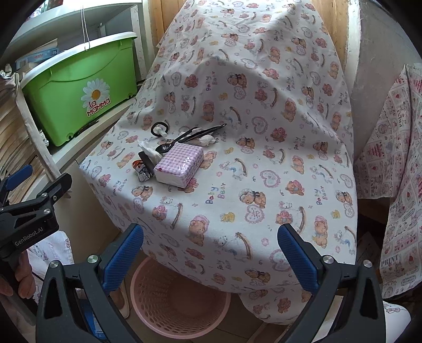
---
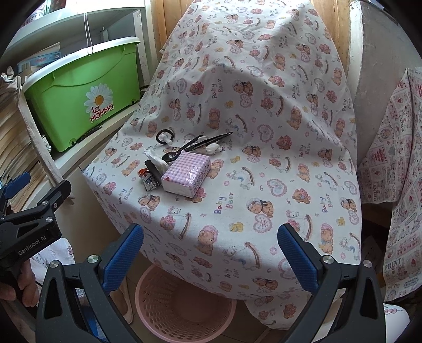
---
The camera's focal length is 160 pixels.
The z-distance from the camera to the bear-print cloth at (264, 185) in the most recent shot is 24.5 centimetres.
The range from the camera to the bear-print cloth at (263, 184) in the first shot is 23.4 centimetres.
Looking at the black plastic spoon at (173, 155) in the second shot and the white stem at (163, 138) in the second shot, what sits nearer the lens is the black plastic spoon.
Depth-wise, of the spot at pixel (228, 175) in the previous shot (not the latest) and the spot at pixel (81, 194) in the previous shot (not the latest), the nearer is the spot at pixel (228, 175) in the previous shot (not the latest).
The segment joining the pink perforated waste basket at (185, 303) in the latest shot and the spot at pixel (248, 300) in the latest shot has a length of 28.0 centimetres.
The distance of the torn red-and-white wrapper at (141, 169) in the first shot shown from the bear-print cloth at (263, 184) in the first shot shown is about 19.5 centimetres.
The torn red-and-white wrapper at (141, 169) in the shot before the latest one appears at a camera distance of 24.8 centimetres.
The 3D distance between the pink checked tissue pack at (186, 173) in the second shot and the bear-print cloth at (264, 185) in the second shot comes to 12.0 centimetres.
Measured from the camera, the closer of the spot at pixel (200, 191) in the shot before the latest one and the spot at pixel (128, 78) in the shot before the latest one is the spot at pixel (200, 191) in the shot before the latest one.
